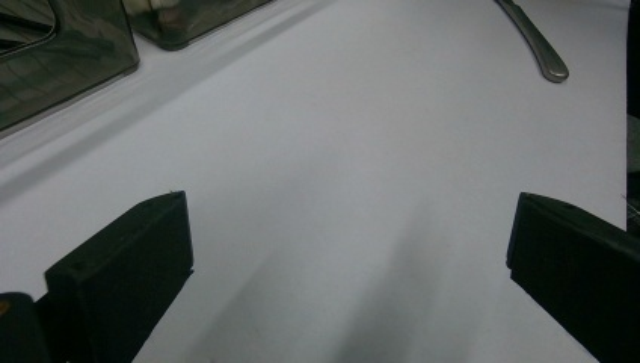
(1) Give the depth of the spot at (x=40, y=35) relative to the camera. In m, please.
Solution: Estimated at 0.14 metres.
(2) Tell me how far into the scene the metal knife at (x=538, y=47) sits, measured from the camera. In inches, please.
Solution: The metal knife at (x=538, y=47) sits about 10 inches away.
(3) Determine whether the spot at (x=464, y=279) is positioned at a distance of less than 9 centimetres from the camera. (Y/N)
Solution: N.
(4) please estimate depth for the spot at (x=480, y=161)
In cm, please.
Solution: It's roughly 18 centimetres from the lens.
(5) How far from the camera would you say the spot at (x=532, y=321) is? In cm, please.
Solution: Roughly 13 centimetres from the viewpoint.
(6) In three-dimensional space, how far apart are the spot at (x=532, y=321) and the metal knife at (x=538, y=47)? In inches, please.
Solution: Close to 9 inches.
